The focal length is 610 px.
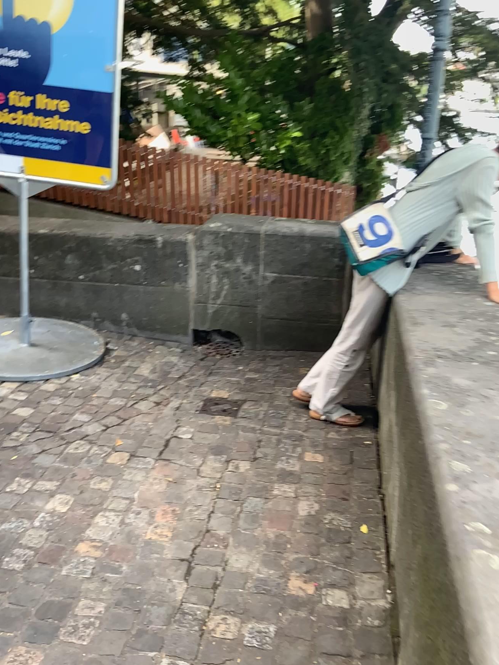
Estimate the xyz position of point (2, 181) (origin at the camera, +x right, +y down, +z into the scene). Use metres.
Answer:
(-1.41, -0.86, 3.47)

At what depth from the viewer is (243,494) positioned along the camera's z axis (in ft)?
8.13

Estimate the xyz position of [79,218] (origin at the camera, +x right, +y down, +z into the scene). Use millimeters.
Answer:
(-1155, -774, 4159)

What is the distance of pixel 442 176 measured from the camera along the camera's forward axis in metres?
2.61

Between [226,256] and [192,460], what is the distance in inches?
65.0

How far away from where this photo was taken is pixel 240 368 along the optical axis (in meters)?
3.77

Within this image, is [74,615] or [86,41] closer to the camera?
[74,615]

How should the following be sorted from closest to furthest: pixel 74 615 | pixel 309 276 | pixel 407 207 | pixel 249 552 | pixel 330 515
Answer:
1. pixel 74 615
2. pixel 249 552
3. pixel 330 515
4. pixel 407 207
5. pixel 309 276

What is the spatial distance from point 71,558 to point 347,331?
1.56 metres

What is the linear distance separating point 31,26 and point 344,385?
2477 mm

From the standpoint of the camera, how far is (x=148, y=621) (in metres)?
1.83

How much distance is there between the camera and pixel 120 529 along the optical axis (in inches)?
87.9

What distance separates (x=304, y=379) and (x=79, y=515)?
140 cm

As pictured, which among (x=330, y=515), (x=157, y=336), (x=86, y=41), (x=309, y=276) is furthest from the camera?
(x=157, y=336)

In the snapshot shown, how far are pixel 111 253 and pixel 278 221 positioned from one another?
1122mm

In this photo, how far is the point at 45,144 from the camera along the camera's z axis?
3.37 metres

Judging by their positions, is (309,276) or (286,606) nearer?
(286,606)

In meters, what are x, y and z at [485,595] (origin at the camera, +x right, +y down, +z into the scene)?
(0.38, 0.43, 1.01)

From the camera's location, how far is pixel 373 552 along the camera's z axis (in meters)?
2.17

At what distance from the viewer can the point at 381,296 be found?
2680 mm

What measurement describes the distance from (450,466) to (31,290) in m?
3.47

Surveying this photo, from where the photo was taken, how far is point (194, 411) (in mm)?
3182

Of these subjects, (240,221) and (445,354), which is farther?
(240,221)
